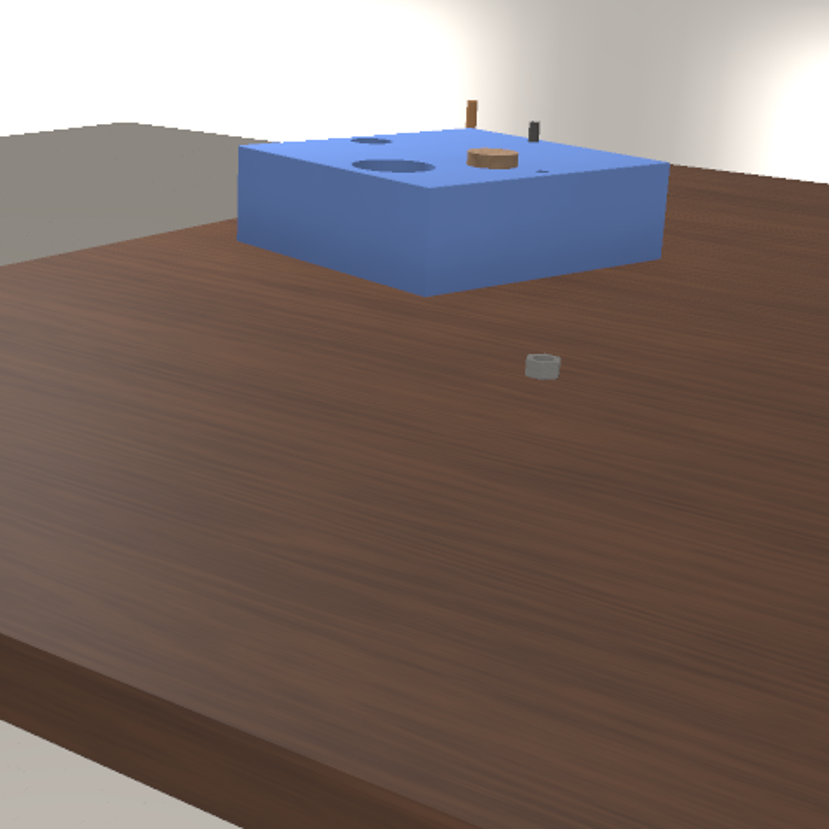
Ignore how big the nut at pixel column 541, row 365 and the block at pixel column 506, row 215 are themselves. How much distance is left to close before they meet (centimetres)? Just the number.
15.7
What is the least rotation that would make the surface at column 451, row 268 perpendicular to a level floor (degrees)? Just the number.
0
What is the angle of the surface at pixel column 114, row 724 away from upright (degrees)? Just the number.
0
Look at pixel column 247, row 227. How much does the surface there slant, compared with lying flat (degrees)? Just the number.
90
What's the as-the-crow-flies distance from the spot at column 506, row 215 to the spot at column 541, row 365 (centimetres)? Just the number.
21.0
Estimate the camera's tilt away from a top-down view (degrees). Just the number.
73
